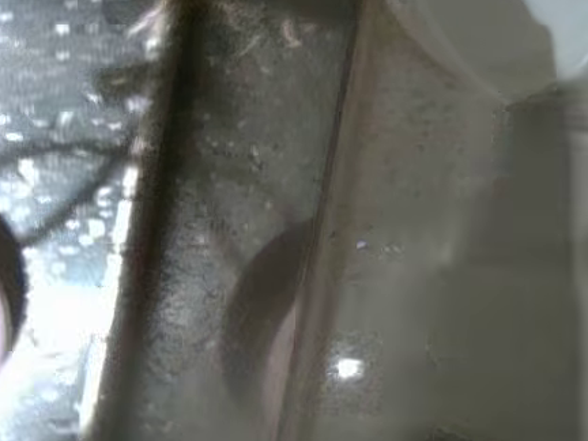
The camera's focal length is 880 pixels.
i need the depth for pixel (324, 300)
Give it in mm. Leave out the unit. 265
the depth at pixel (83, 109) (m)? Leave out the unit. 0.457
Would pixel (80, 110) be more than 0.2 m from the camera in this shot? Yes
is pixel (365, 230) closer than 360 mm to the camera Yes
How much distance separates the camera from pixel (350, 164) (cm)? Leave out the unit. 26.1
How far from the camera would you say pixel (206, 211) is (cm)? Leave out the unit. 42.3
